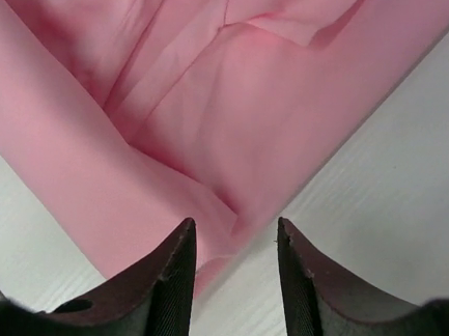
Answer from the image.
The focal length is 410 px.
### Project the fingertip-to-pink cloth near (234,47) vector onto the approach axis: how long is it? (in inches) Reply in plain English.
Around 4.4 in forward.

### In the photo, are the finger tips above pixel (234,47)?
No.

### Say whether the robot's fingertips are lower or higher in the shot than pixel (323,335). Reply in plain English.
The robot's fingertips are higher in the shot.

